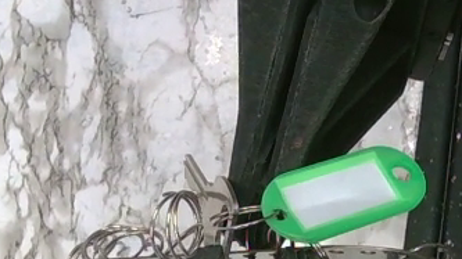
pixel of the green tag: (344, 193)
